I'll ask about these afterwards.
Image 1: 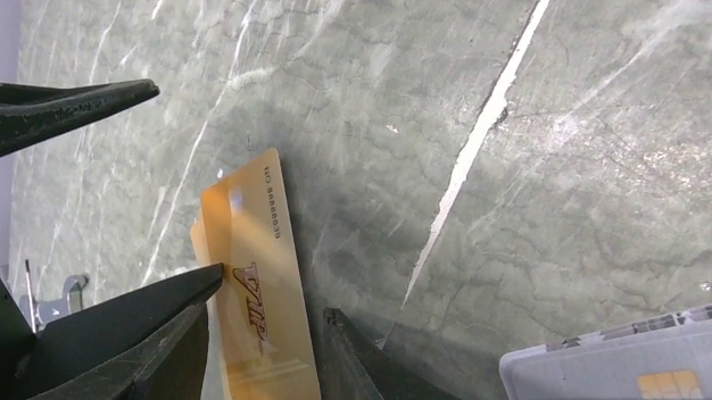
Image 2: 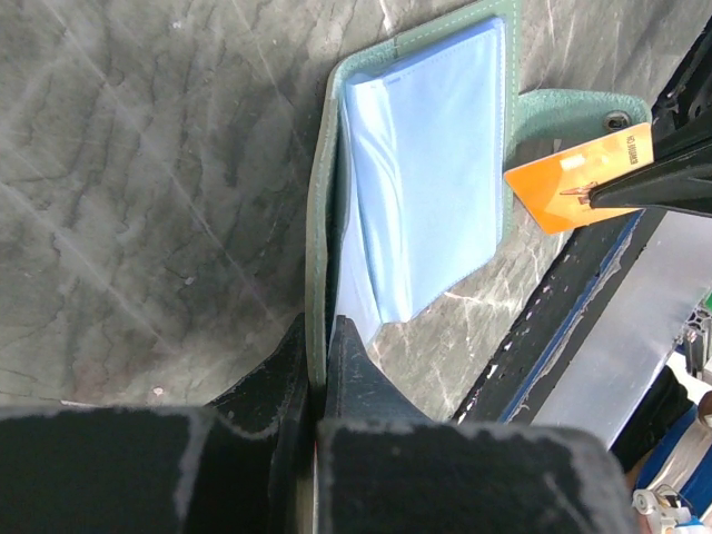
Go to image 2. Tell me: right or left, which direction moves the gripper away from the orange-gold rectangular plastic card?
left

